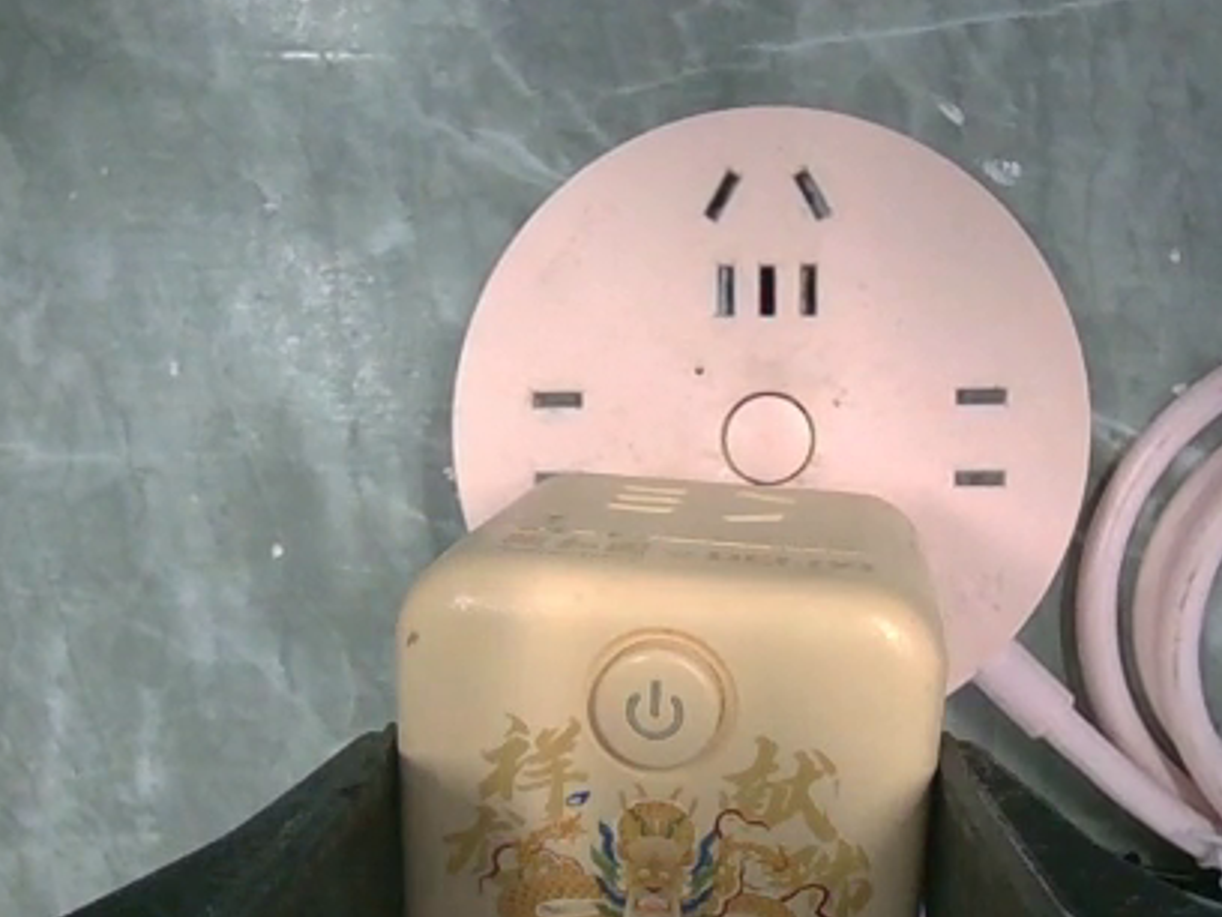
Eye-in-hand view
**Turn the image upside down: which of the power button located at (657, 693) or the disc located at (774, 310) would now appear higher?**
The power button.

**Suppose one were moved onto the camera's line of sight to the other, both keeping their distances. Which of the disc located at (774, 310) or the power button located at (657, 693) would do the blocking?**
The power button.

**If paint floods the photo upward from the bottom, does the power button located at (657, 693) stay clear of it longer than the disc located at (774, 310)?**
No.

